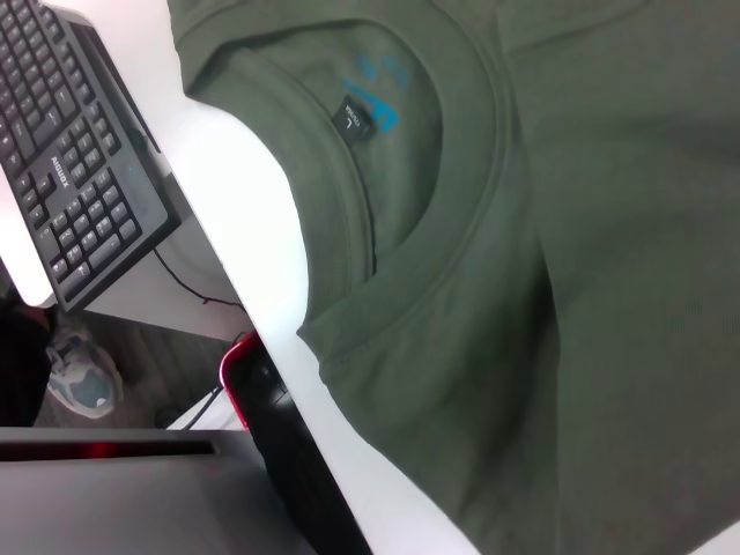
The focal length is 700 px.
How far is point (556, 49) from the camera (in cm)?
25.6
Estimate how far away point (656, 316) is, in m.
0.22
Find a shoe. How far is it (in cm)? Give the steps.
Location: (81, 375)
Edges: (51, 342), (112, 410)
Apparent size = √((112 − 51)² + (410 − 342)²) = 91 px
Real size ≈ 14.3 cm
Distance = focal length × real size ÷ apparent size = 700 × 14.3 ÷ 91 = 110.0 cm
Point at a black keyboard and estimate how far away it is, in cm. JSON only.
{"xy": [69, 174], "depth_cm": 59.1}
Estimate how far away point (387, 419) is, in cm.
26.0
